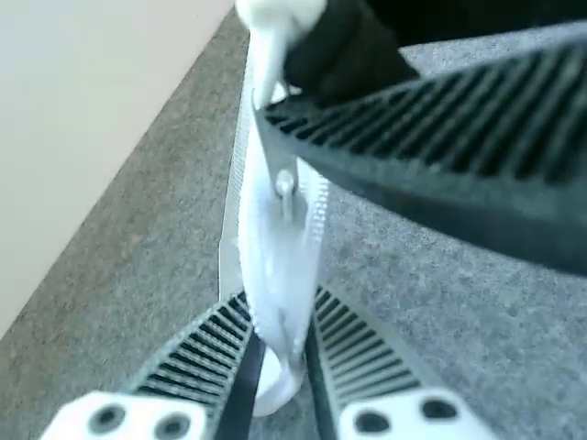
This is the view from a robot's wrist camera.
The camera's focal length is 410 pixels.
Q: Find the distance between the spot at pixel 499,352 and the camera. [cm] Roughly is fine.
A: About 22cm
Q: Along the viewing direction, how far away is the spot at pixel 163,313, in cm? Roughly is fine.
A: About 33cm
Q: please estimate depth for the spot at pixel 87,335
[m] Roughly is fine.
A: About 0.36m
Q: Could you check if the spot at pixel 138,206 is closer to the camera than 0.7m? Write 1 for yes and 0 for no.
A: 1
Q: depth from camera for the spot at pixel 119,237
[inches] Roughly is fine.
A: About 15in
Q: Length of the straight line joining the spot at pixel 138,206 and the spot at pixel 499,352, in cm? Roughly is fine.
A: About 33cm
